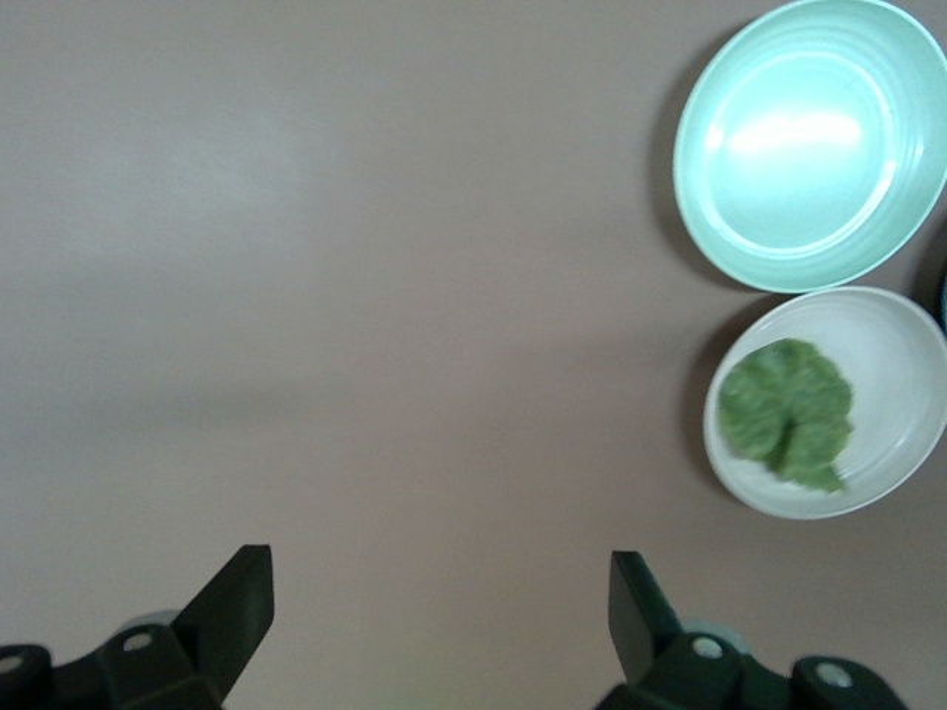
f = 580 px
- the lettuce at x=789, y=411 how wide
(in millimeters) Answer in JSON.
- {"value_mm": 111}
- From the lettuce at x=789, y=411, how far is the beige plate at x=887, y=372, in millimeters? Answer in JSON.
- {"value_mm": 87}
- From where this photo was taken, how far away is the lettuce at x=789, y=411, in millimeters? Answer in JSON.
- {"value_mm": 467}
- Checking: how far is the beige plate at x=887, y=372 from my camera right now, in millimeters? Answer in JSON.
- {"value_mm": 467}
